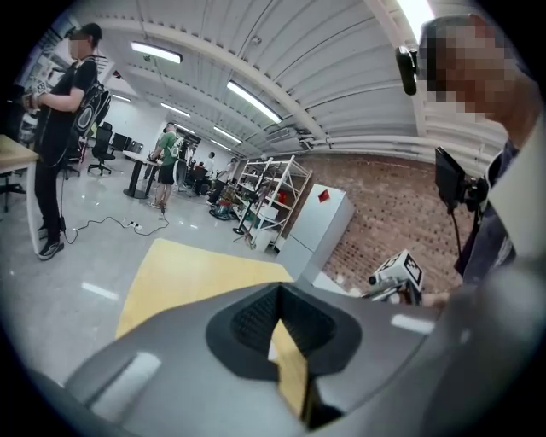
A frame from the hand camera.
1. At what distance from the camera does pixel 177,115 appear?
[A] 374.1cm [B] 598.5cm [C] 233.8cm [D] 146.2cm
[A]
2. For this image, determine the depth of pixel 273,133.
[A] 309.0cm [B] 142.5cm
[A]
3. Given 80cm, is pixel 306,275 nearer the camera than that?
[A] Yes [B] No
[B]
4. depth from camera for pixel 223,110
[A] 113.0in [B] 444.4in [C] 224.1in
[A]
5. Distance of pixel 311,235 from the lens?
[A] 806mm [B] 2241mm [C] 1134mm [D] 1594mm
[D]
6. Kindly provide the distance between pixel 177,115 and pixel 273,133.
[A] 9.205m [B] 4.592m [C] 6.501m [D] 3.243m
[B]
